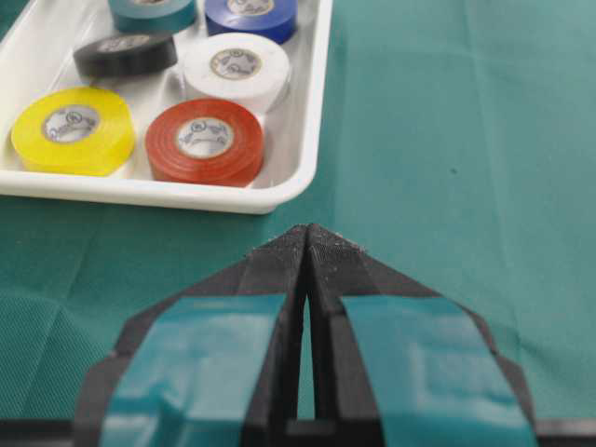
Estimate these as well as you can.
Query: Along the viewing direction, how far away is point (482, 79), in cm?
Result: ~40.6 cm.
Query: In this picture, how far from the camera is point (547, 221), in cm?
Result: ~32.1 cm.
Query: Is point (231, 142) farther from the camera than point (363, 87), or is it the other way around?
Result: Point (363, 87).
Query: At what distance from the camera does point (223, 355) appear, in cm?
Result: ~7.9 cm.
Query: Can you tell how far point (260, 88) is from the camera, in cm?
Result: ~36.8 cm.
